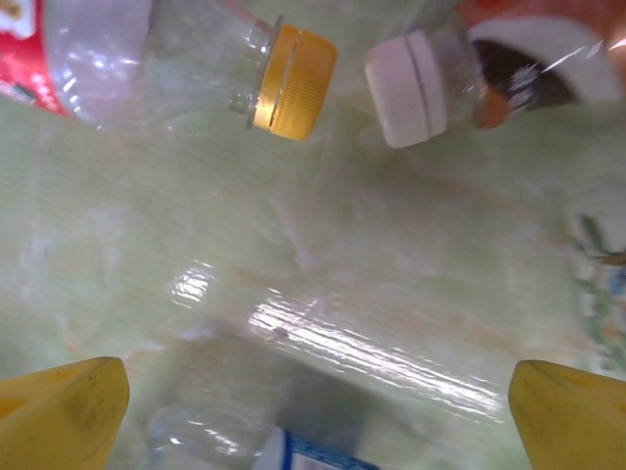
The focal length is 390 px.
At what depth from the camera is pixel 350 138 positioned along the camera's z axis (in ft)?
0.461

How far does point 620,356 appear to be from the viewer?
12.4 centimetres

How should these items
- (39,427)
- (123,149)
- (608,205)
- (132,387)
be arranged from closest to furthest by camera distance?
(39,427), (608,205), (123,149), (132,387)

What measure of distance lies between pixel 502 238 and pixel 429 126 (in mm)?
62

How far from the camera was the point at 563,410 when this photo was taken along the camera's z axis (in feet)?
0.236

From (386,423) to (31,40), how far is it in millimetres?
176

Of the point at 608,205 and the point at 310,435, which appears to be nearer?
the point at 608,205

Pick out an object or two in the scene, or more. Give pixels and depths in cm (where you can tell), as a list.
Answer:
- white-capped bottle (460,79): 10.4 cm
- clear blue-labelled bottle (293,452)
- yellow-capped bottle (197,69)

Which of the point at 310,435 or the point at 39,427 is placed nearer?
the point at 39,427

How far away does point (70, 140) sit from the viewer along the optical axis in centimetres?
14.4

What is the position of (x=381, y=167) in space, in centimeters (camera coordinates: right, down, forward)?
(2.6, -2.5, 14.2)

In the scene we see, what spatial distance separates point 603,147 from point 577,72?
5.6 centimetres

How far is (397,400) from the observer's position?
0.533 ft

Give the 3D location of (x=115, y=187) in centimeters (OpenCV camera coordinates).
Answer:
(-7.6, -1.8, 14.7)

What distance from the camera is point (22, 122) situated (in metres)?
0.143

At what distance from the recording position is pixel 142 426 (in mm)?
169

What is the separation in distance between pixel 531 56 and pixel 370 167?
0.061 metres

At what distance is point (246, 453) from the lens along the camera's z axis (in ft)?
0.560
